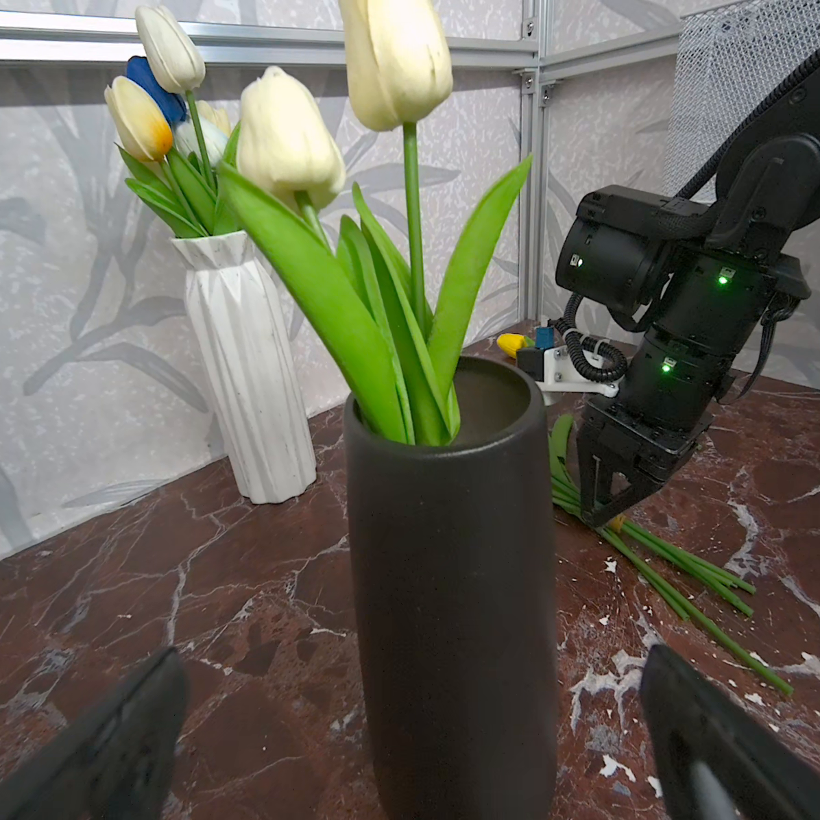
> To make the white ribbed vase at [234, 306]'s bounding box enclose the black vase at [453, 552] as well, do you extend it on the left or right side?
right
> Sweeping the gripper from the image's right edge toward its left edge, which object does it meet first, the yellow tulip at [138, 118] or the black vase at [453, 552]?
the black vase
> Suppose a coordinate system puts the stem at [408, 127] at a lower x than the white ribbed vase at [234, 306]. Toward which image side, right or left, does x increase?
left
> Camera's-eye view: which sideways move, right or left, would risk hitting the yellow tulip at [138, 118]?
left
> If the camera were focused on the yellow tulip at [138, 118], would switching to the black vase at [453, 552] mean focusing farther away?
no
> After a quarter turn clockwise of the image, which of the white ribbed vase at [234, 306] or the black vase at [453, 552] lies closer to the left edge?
the black vase
